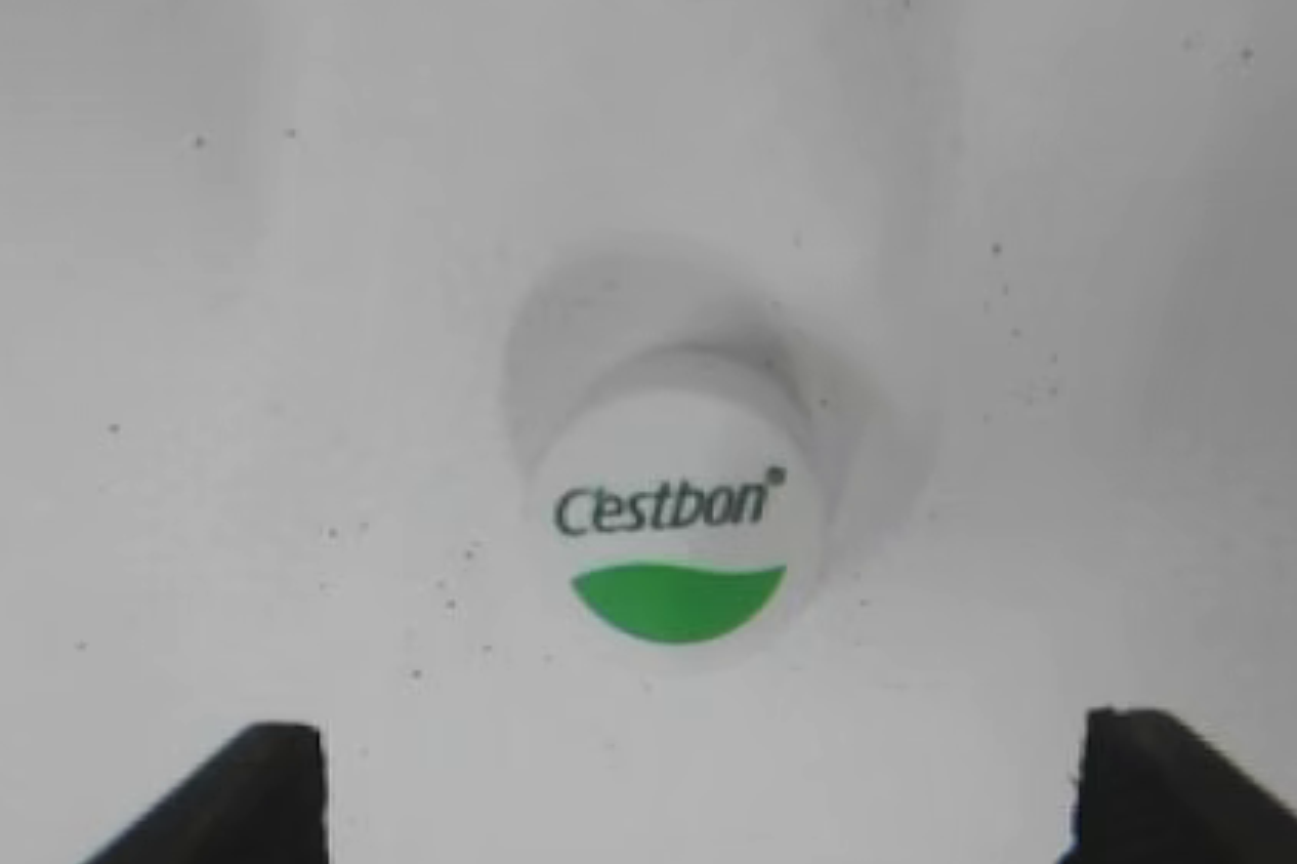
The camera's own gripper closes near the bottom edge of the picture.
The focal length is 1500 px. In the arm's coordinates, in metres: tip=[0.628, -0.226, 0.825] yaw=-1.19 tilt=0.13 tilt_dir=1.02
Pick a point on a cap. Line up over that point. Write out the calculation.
Cap: pixel (674, 521)
Spot straight below the gripper: (722, 680)
Offset right in the image ≈ -0.004 m
Offset up in the image ≈ 0.020 m
Image right, in the arm's axes = (cos(yaw), sin(yaw)) = (cos(-1.19), sin(-1.19)) = (0.372, -0.928)
Image up, in the arm's axes = (-sin(yaw), cos(yaw)) = (0.928, 0.372)
Move = offset right * image right + offset up * image up = -0.004 * (0.372, -0.928) + 0.020 * (0.928, 0.372) = (0.017, 0.011) m
Goal = tip + move = (0.628, -0.226) + (0.017, 0.011) = (0.645, -0.215) m
Distance to move = sqrt(0.017^2 + 0.011^2) = 0.02025 m
Already lined up (within 0.02 m)? 0.02025 >= 0.02, so no
